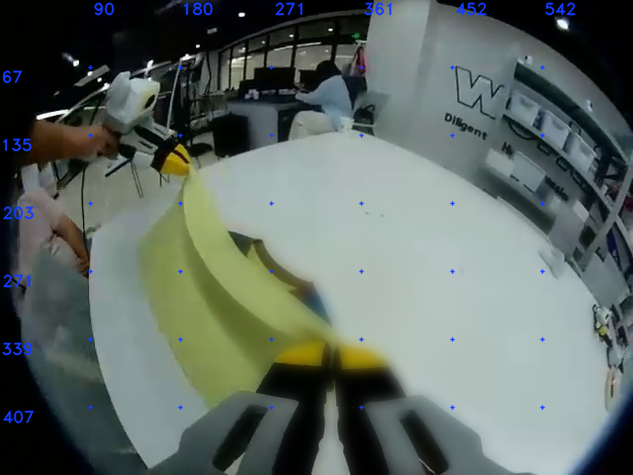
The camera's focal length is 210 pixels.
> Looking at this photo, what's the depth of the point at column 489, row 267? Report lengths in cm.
36
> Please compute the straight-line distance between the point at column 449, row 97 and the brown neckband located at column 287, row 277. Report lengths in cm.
254
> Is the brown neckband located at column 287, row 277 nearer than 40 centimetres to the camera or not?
yep
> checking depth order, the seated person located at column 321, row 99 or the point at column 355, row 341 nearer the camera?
point at column 355, row 341
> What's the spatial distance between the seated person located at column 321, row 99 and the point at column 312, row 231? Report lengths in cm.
184
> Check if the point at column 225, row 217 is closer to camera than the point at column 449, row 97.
yep
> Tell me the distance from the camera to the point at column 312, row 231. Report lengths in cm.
37
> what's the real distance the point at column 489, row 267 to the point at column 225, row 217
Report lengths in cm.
57
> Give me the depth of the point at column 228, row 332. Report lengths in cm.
20
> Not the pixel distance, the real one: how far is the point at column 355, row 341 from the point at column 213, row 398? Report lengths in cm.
19
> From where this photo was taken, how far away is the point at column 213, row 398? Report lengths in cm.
16
